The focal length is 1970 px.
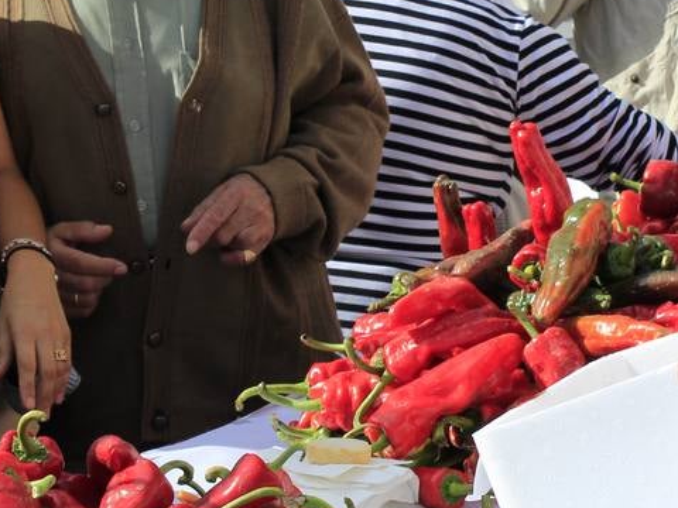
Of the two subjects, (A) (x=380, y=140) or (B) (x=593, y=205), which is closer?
(B) (x=593, y=205)

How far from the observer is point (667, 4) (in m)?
5.41

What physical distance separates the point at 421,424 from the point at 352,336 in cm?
33

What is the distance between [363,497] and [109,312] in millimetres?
925

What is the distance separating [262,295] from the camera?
346 cm

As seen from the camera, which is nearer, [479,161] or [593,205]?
[593,205]

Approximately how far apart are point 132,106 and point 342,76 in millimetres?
413

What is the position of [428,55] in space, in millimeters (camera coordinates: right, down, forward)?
(175, -388, 3829)

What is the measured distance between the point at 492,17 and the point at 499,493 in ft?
5.56

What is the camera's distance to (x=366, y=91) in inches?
140

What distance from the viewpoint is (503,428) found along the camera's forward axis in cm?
232

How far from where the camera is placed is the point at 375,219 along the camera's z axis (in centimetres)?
393

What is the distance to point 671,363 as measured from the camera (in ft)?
7.81

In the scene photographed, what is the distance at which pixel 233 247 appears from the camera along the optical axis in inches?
132

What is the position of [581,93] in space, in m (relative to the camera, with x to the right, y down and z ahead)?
(0.49, -0.32, 3.92)

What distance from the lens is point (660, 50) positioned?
5439 millimetres

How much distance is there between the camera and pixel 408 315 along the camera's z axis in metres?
2.89

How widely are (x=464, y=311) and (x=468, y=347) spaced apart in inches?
3.5

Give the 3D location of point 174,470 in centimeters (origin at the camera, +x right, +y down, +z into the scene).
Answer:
(-23, 31, 282)

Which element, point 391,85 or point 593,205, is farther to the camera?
point 391,85

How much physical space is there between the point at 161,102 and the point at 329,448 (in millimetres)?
898
